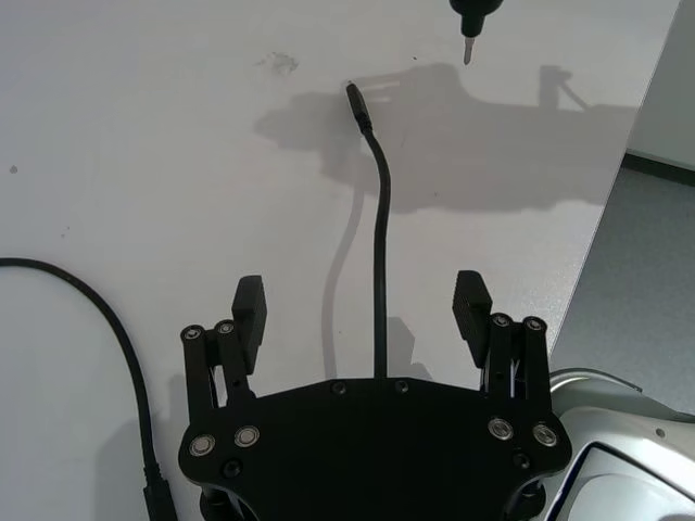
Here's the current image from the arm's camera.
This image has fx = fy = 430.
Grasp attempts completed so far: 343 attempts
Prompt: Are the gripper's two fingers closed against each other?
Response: No, the two fingers are spread apart.

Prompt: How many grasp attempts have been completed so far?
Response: So far, 343 grasp attempts have been completed.

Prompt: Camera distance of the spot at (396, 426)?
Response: I'd estimate 0.101m.

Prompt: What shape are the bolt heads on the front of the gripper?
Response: Round

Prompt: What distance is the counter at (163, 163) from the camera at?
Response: Somewhere near 0.258m.

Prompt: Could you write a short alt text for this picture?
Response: A black two-fingered robot gripper hovers over a pale tabletop with dark cables and soft shadows.

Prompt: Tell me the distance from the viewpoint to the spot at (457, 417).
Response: The depth is 0.103m.

